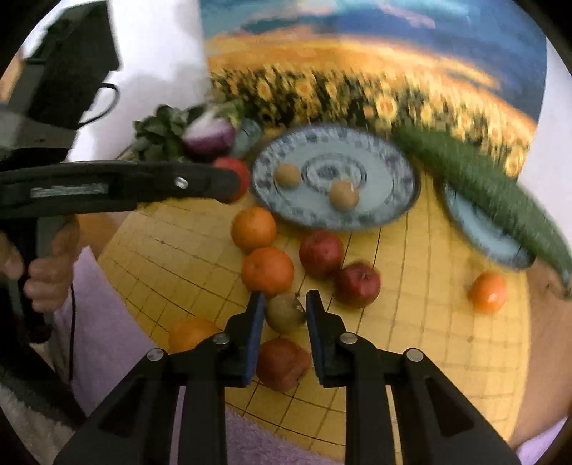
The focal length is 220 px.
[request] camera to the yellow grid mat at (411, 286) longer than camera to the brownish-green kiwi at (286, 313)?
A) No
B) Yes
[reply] B
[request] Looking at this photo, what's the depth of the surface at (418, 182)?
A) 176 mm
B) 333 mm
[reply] A
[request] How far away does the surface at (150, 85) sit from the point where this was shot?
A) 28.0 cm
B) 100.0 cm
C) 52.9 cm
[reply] A
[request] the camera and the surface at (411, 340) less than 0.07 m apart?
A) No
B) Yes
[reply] A
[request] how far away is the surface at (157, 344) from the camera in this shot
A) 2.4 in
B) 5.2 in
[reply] B
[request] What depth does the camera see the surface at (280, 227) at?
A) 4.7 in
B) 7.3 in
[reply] B
